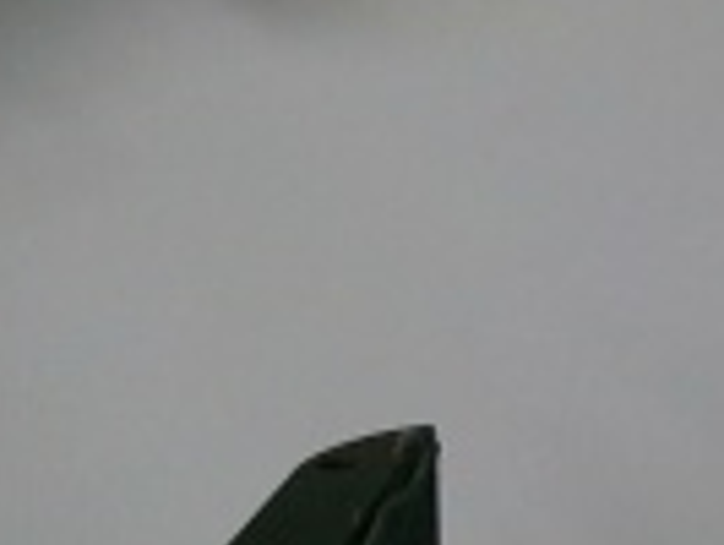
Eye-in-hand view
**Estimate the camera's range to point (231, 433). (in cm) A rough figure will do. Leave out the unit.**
27

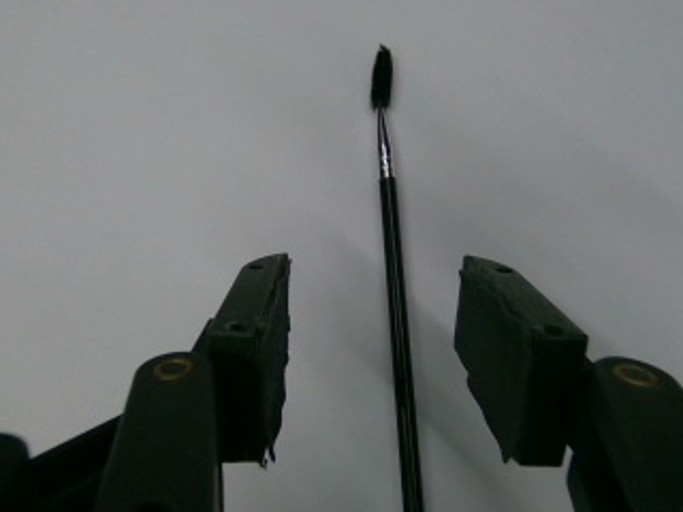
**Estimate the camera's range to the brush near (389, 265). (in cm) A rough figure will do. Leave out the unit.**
15

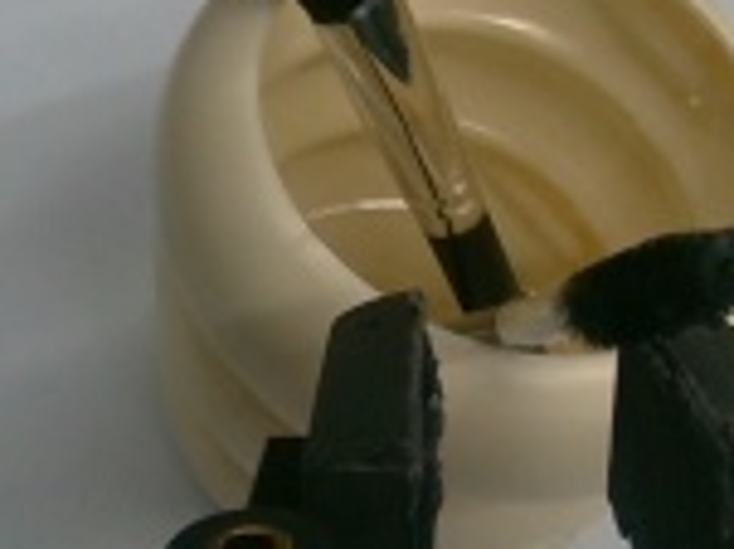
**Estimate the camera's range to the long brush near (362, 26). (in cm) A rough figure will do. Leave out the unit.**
15

